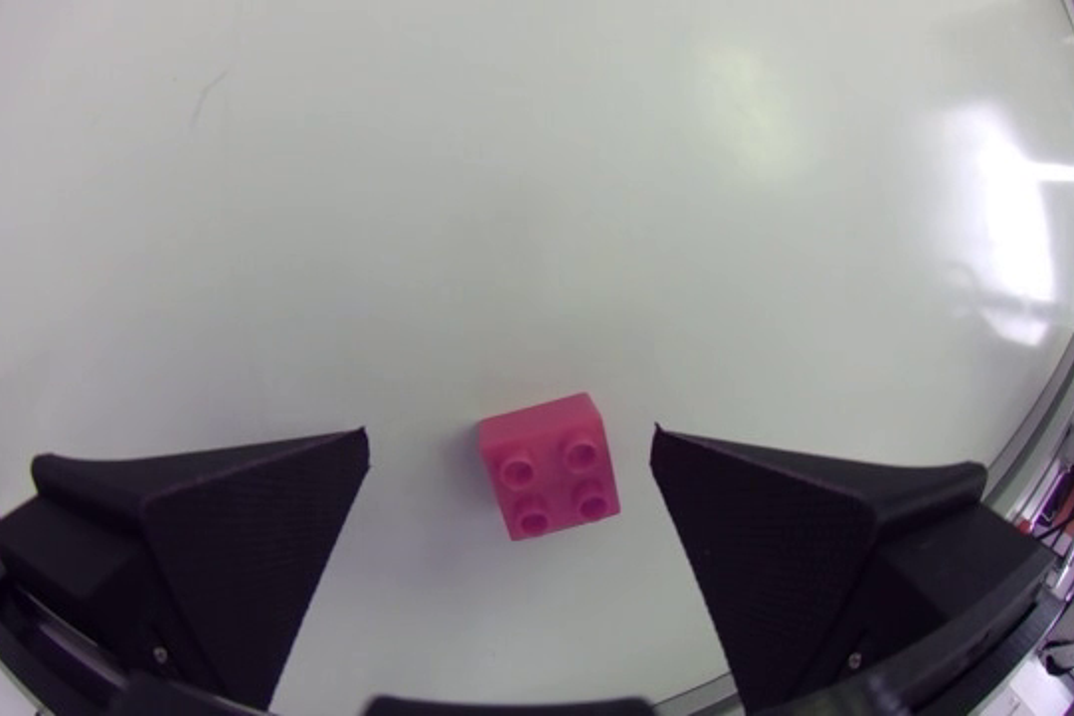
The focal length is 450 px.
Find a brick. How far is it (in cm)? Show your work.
Location: (551, 468)
Edges: (491, 483), (610, 450)
Size in pixels = sqrt((610 - 491)^2 + (483 - 450)^2) = 123 px
True size ≈ 3.1 cm
Depth = focal length * true size / size in pixels = 450 * 3.1 / 123 = 11.3 cm
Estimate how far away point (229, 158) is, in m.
0.112
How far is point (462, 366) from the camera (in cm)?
12.5
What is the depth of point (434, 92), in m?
0.112
